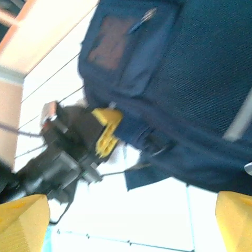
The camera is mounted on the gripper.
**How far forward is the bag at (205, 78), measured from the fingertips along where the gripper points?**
About 12.2 cm

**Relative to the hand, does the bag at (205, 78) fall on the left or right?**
Right

